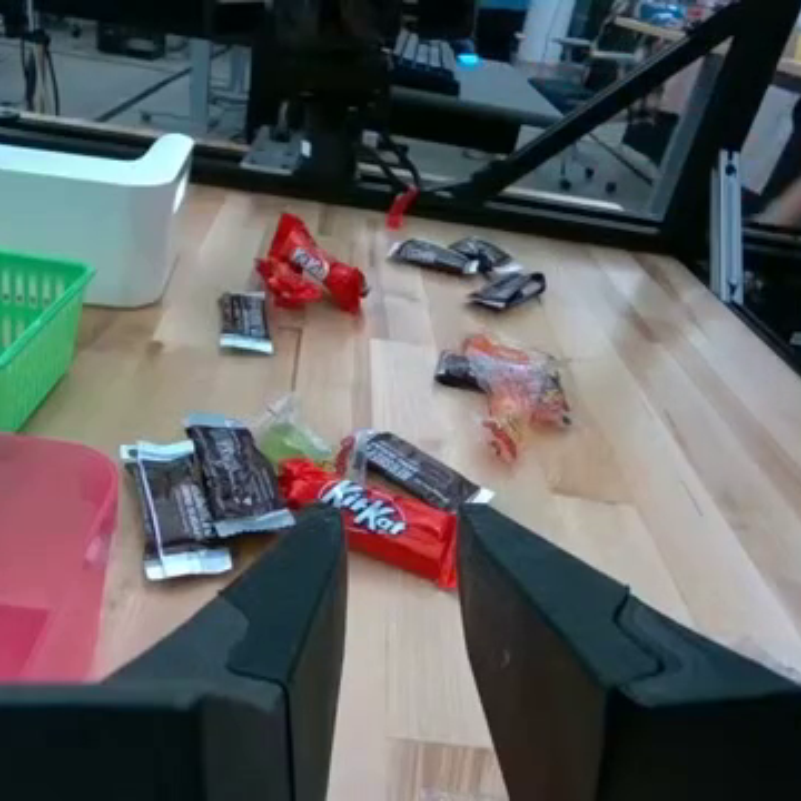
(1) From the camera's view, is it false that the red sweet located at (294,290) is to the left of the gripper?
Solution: No.
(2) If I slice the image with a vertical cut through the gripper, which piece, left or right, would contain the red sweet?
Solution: Left.
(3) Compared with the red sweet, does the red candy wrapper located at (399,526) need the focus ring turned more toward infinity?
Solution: No.
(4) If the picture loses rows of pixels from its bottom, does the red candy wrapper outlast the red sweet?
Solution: No.
